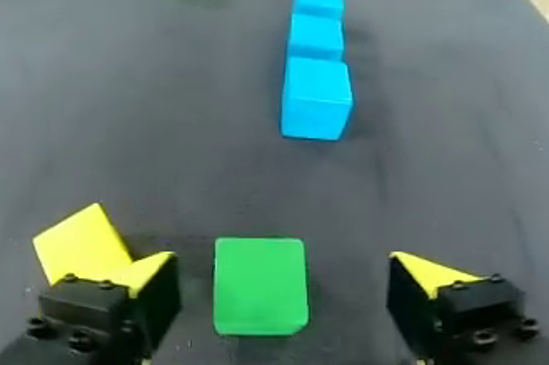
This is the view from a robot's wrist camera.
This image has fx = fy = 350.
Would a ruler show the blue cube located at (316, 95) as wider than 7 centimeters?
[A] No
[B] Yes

[A]

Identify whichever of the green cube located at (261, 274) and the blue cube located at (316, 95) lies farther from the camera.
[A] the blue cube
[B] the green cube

[A]

